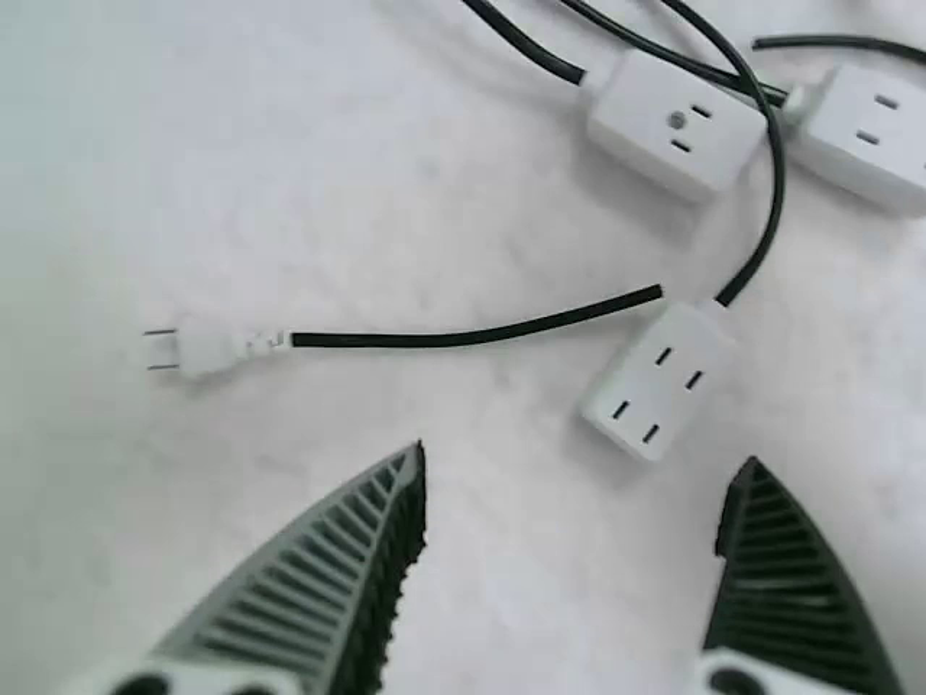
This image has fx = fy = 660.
The longest visible dimension of the two-outlet block seen at (x=660, y=382) is 48 millimeters.
A grasp on the two-outlet block seen at (x=660, y=382) requires a jaw opening of about 28 millimeters.
In camera coordinates, the loose plug seen at (x=196, y=349) has a depth of 216 millimeters.
